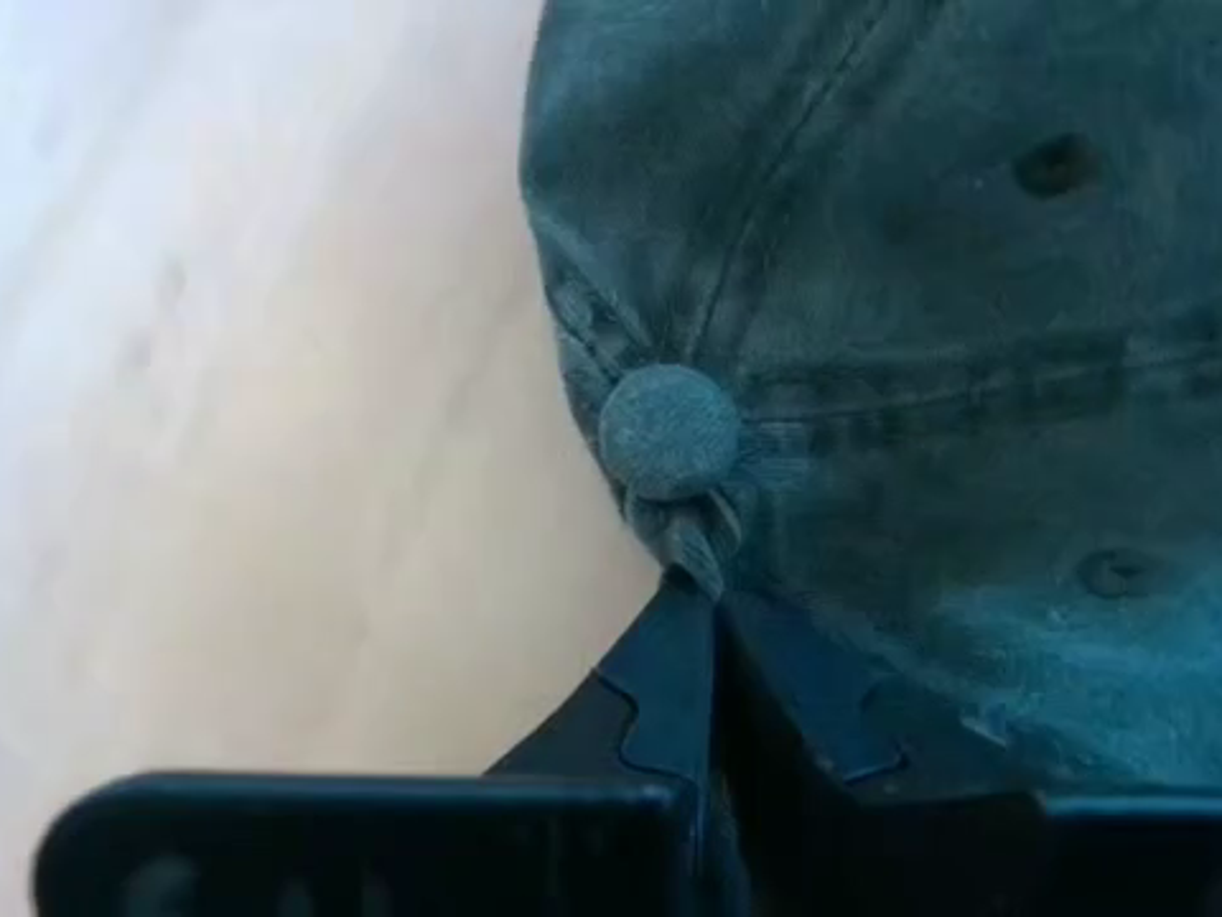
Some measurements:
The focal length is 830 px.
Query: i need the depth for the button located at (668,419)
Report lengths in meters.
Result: 0.114 m
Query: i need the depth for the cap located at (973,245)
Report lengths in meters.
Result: 0.141 m
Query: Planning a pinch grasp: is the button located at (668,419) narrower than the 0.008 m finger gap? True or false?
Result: False
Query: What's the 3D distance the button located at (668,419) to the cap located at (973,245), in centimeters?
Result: 6.8 cm
